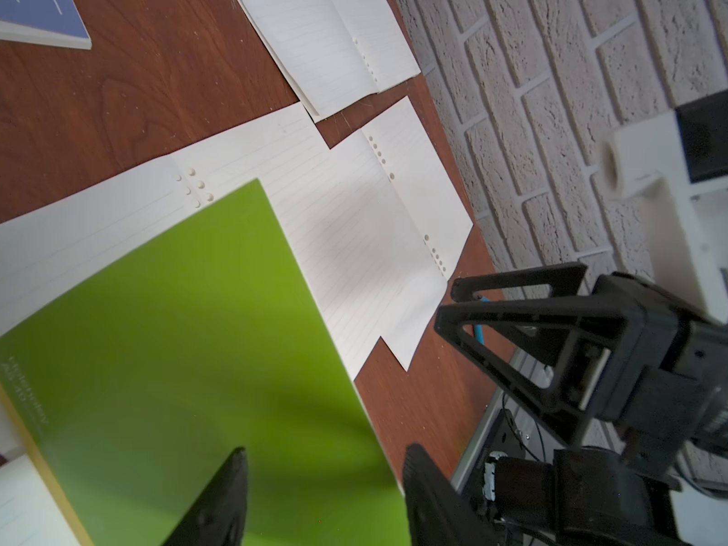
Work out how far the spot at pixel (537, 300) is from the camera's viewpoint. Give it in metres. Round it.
0.16 m, roughly.
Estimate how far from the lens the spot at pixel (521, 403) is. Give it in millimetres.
Maybe 165 mm.
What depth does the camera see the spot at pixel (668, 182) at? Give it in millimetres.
It's about 149 mm away.
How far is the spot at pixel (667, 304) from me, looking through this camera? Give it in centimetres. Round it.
I'd say 15 cm.
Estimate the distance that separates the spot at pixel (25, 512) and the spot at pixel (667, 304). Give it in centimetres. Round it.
Close to 29 cm.
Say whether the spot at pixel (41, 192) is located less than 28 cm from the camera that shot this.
yes
